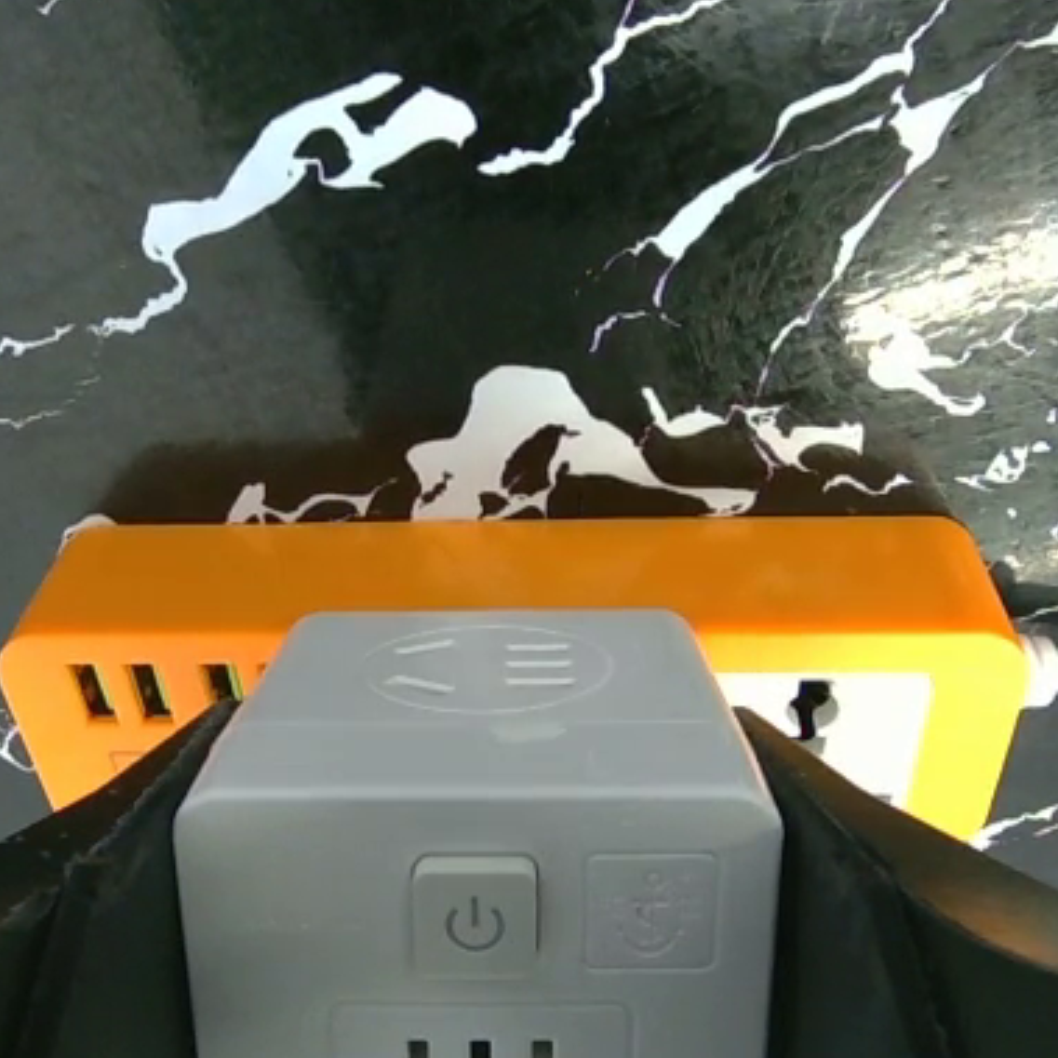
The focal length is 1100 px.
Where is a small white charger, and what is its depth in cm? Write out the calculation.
Position in the image: (478, 841)
Endpoints: (185, 932), (771, 932)
Size in the image = 771 − 185 = 586 px
Actual size ≈ 5.4 cm
Depth = focal length × actual size / size in the image = 1100 × 5.4 / 586 = 10.1 cm
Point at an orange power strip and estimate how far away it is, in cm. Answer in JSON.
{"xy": [149, 623], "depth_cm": 16.8}
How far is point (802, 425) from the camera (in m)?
0.17
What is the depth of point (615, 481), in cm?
18.0
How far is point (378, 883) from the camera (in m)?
0.10
